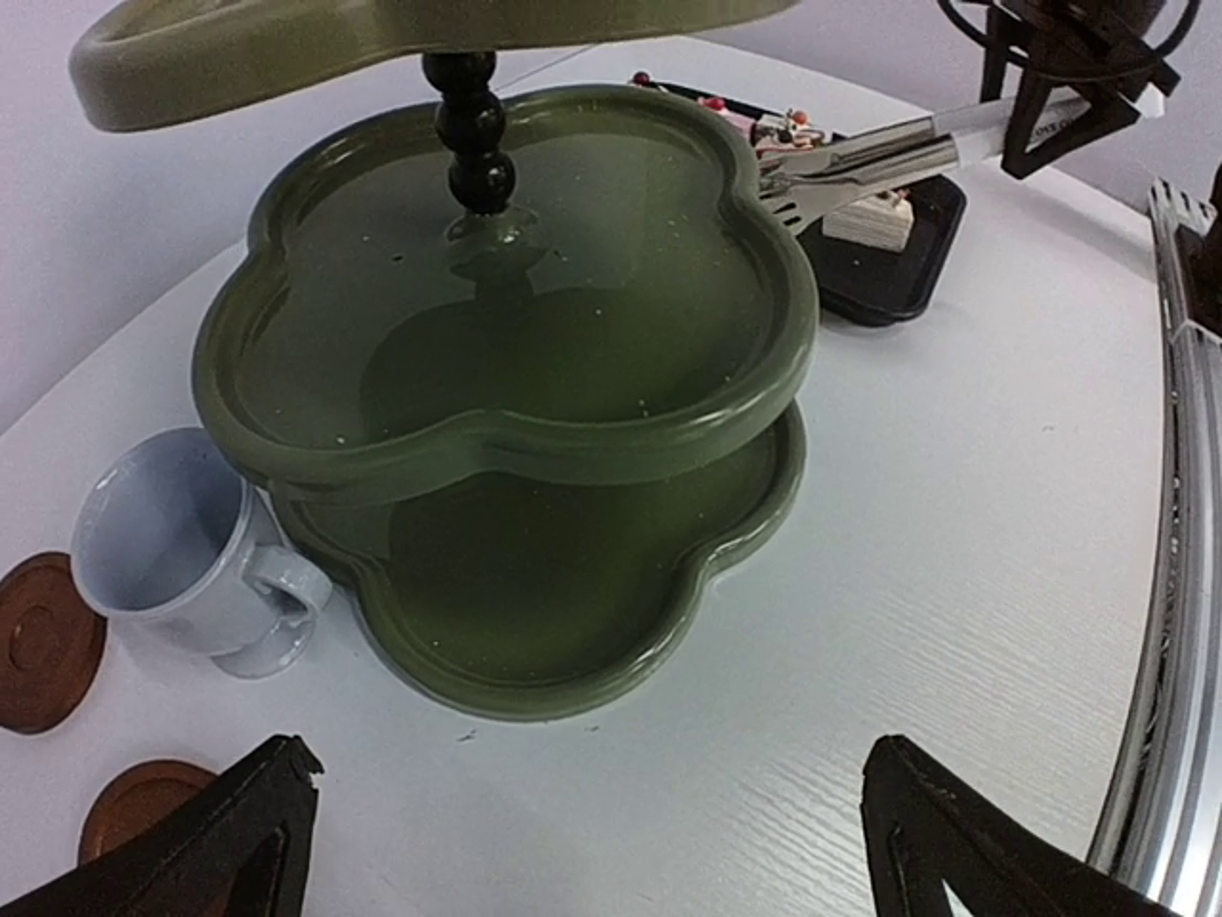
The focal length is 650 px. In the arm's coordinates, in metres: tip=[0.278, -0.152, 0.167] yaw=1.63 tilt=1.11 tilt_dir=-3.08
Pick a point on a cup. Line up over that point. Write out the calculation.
Cup: pixel (184, 545)
Going straight down, the gripper lands at: (602, 845)
Gap right in the image ≈ -0.191 m
Gap up in the image ≈ 0.108 m
Image right, in the arm's axes = (cos(yaw), sin(yaw)) = (cos(1.63), sin(1.63)) = (-0.059, 0.998)
Image up, in the arm's axes = (-sin(yaw), cos(yaw)) = (-0.998, -0.059)
Move = gap right × image right + gap up × image up = -0.191 × (-0.059, 0.998) + 0.108 × (-0.998, -0.059) = (-0.097, -0.197) m
New position = tip + move = (0.278, -0.152) + (-0.097, -0.197) = (0.181, -0.349) m
Length of the move = √((-0.097)² + (-0.197)²) = 0.220 m
Lined up before moving (within 0.02 m)? 0.220 ≥ 0.02, so no
